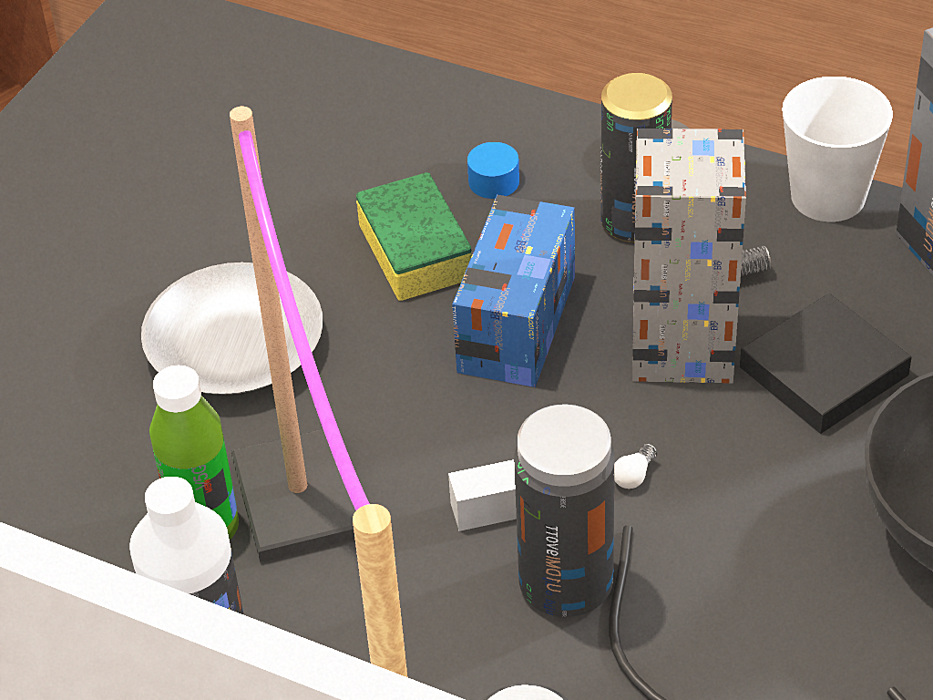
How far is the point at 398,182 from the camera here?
1.718m

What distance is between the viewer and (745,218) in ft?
5.657

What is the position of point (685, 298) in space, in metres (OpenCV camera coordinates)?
(0.155, -0.036, 1.542)

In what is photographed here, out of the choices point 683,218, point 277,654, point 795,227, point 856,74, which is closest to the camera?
point 277,654

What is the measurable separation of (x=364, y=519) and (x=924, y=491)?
589mm

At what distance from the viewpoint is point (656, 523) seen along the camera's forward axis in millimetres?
1517

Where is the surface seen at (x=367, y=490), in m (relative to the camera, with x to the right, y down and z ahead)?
(-0.070, 0.100, 1.549)

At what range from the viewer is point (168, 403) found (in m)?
1.420

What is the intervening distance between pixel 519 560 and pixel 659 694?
0.421ft

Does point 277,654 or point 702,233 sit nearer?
point 277,654

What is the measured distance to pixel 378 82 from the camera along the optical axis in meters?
1.858

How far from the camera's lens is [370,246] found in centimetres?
171.7

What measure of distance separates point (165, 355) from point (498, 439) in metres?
0.262

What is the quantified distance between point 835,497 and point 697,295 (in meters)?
0.171

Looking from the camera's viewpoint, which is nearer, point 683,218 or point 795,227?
point 683,218

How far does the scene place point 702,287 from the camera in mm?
1533

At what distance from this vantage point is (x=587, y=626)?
4.789 feet
